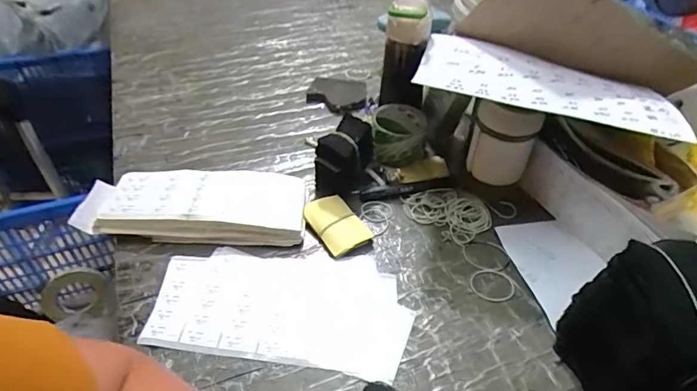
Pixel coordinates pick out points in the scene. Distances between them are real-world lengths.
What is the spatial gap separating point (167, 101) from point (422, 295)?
56.8 cm

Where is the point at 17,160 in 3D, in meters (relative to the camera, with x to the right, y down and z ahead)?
(-1.000, -0.105, 1.401)

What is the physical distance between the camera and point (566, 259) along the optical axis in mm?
600

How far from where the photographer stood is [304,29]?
1.065m

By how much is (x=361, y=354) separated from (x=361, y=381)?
0.027 metres

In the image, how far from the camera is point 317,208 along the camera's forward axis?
0.627m

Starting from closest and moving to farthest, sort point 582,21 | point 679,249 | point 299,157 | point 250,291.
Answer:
point 679,249
point 250,291
point 582,21
point 299,157

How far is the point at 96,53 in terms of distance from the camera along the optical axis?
1271 millimetres

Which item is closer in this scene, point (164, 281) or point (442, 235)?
point (164, 281)

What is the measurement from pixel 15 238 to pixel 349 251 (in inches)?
27.97

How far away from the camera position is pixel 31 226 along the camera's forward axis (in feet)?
2.956

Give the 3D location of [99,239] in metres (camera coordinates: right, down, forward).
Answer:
(-0.515, 0.092, 0.962)

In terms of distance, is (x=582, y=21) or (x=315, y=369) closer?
(x=315, y=369)

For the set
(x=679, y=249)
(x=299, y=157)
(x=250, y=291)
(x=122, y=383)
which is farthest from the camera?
(x=299, y=157)

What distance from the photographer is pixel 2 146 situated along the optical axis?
1.373m

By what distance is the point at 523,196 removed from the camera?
677 mm

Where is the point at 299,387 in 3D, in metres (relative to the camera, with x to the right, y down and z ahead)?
(-0.049, 0.195, 0.471)

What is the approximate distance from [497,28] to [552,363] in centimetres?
44.4

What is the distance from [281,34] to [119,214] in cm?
59.3

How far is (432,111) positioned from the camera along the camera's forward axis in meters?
0.733

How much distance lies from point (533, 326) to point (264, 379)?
12.06 inches

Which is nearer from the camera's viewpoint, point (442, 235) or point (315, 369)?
point (315, 369)

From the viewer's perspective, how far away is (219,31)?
3.541ft
